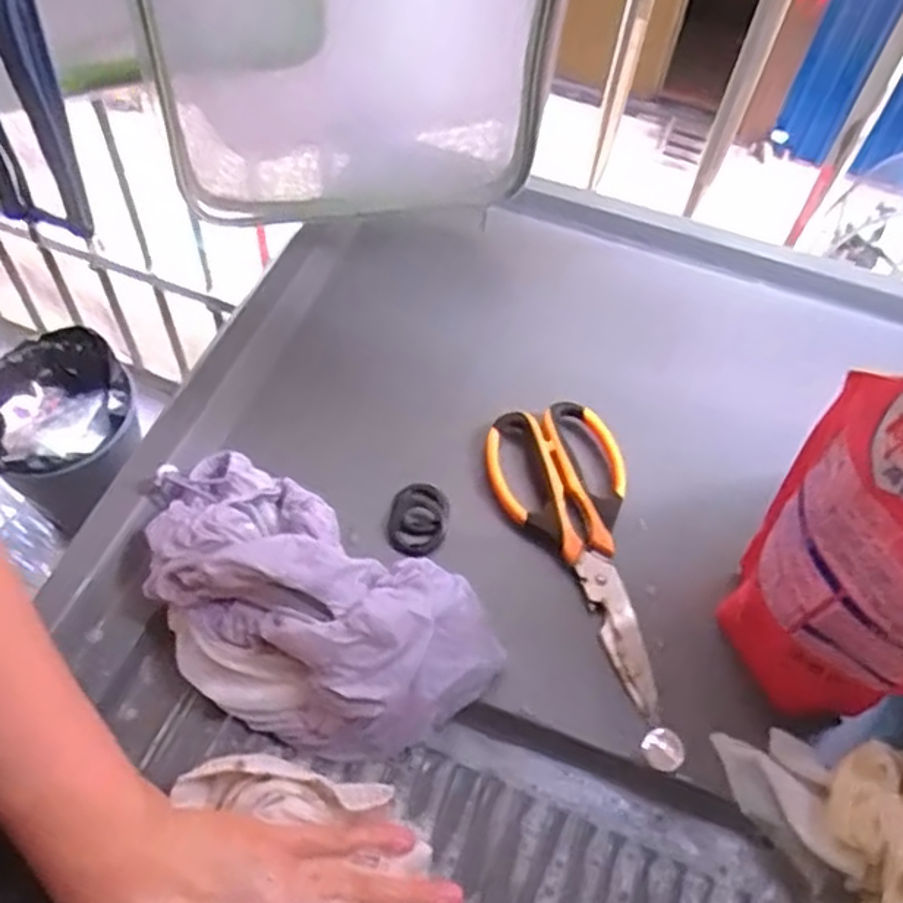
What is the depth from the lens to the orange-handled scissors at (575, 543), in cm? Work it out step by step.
Opposite edges: (484, 441), (658, 698)
Actual size across the line of sight ≈ 19.0 cm
Size in pixels = √((658 - 484)² + (698 - 441)²) = 310 px
Focal length ≈ 840 px
Depth = focal length × actual size / size in pixels = 840 × 19.0 / 310 = 51.5 cm
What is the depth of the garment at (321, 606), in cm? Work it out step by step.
Opposite edges: (153, 481), (496, 677)
Actual size across the line of sight ≈ 21.3 cm
Size in pixels = √((496 - 153)² + (677 - 481)²) = 395 px
Depth = focal length × actual size / size in pixels = 840 × 21.3 / 395 = 45.3 cm
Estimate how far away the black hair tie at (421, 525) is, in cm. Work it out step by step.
Opposite edges: (417, 483), (417, 557)
Actual size across the line of sight ≈ 4.6 cm
Size in pixels = 557 - 483 = 74 px
Depth = focal length × actual size / size in pixels = 840 × 4.6 / 74 = 52.2 cm
